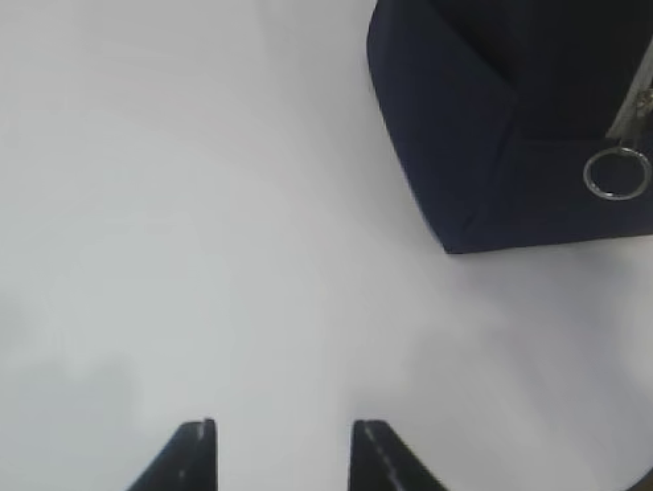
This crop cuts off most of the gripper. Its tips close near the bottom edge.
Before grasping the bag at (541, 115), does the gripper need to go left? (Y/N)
N
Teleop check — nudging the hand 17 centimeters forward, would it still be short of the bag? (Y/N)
Y
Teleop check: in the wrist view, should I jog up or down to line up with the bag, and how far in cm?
4.0 centimeters up
